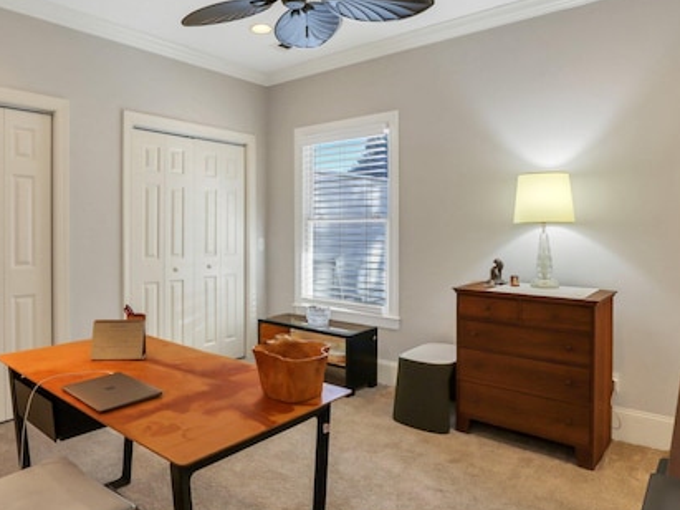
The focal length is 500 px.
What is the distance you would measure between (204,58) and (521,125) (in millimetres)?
2522

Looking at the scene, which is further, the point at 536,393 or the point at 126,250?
the point at 126,250

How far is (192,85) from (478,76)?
2.24 metres

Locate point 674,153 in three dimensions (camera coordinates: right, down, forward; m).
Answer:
(1.83, -0.58, 2.97)

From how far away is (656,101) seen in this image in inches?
118

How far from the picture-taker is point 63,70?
3.11 m

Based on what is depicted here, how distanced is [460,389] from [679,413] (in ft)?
5.30

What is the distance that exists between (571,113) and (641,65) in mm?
417

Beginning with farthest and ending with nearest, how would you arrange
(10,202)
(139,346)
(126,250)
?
(126,250) > (10,202) > (139,346)

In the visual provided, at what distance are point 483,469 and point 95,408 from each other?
211 centimetres

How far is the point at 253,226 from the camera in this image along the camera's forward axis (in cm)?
462

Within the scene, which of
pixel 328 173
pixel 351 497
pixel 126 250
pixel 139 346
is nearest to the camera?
pixel 139 346

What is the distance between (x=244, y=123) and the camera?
4.47 metres

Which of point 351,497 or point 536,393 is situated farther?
point 536,393

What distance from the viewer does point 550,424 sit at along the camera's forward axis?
2.95 meters

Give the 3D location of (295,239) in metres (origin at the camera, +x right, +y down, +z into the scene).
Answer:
(-0.43, -0.15, 4.58)

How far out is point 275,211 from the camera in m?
4.73

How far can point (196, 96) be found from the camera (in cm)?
401

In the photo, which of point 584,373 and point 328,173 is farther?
point 328,173

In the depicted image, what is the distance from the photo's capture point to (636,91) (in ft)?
9.98

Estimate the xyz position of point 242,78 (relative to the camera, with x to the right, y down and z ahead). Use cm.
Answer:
(-91, -163, 441)

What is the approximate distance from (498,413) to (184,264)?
2545 millimetres

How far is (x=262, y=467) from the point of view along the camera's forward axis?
2.67 metres
